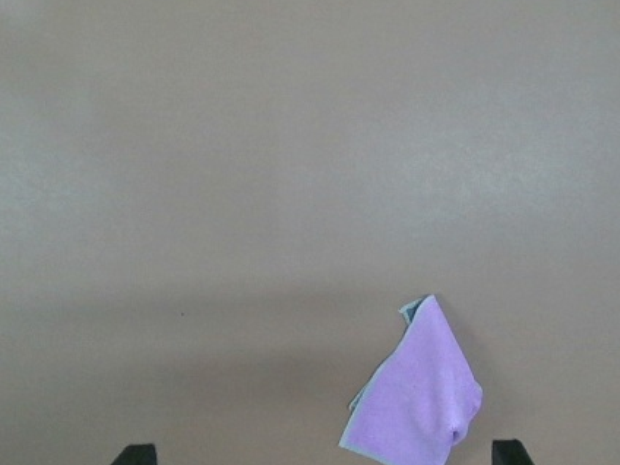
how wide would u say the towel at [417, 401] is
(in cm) Around 12 centimetres, I'd say.
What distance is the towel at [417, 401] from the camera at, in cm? Approximately 60 centimetres.
